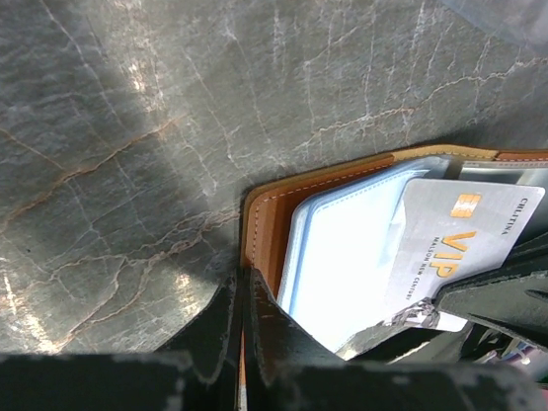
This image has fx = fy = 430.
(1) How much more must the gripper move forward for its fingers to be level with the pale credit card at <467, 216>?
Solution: Around 27 millimetres
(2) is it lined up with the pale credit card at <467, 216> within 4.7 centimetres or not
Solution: No
